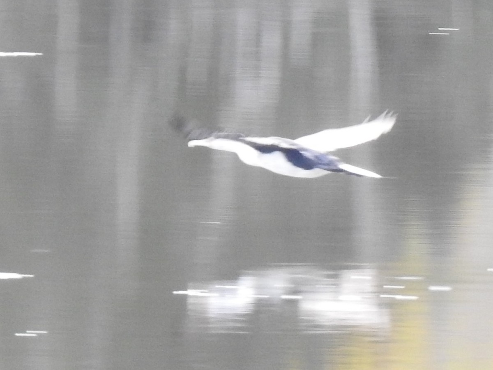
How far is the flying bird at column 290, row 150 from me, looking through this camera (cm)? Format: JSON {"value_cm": 360}
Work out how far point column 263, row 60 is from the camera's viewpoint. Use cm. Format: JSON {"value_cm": 398}
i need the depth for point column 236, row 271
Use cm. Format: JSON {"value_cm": 354}
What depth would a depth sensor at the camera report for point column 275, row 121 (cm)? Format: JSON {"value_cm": 378}
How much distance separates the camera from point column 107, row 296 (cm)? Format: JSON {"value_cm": 351}
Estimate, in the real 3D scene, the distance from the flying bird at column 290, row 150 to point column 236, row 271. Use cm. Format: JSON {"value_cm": 48}
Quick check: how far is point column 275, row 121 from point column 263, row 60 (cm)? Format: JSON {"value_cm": 33}
